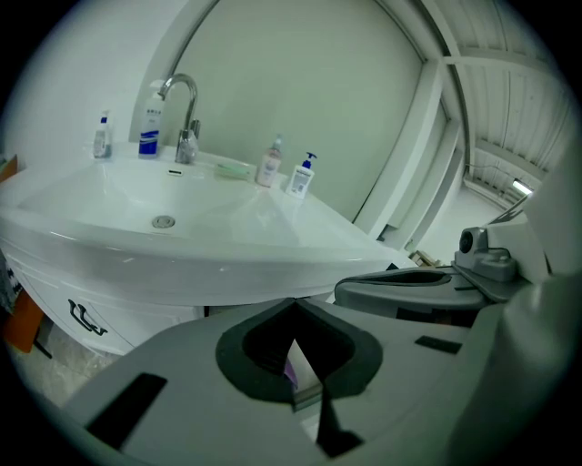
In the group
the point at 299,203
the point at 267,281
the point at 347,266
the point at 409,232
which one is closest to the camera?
the point at 267,281

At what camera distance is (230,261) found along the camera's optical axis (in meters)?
0.10

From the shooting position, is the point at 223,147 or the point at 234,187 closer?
the point at 234,187

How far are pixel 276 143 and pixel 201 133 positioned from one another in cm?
39.8

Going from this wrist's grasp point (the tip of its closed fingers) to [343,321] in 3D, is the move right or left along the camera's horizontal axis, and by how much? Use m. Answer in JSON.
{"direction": "right", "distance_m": 0.019}

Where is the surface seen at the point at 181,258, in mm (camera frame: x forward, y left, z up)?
(86, 83, -20)

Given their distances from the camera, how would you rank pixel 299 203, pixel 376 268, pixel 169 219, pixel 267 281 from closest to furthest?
pixel 267 281, pixel 376 268, pixel 169 219, pixel 299 203

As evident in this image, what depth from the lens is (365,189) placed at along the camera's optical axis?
3.553 feet

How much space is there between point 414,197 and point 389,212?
88.4cm

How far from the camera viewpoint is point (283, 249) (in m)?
0.14

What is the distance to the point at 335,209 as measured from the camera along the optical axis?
42.94 inches

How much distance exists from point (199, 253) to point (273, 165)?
434 mm

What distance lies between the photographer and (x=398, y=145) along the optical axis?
2.900ft

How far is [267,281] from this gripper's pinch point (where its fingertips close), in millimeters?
44

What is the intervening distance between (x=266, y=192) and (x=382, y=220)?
1.12 m

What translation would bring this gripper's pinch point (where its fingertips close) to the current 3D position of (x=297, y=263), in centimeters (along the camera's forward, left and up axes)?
(2.8, 0.2, 2.1)

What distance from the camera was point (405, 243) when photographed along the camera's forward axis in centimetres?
164.0

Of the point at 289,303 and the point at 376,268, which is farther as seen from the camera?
the point at 376,268

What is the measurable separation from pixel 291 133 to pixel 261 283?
0.77 metres

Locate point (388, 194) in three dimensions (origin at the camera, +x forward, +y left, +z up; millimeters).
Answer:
(995, -808, 311)

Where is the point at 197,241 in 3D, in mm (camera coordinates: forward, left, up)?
(105, 81, -9)

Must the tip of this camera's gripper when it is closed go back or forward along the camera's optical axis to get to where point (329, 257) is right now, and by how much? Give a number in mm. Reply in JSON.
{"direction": "forward", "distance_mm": 51}

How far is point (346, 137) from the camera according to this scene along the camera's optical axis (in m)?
0.76

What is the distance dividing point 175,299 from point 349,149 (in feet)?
3.56

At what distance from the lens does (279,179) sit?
21.59 inches

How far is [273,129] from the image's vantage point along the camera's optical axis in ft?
1.97

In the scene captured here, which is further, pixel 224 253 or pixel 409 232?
pixel 409 232
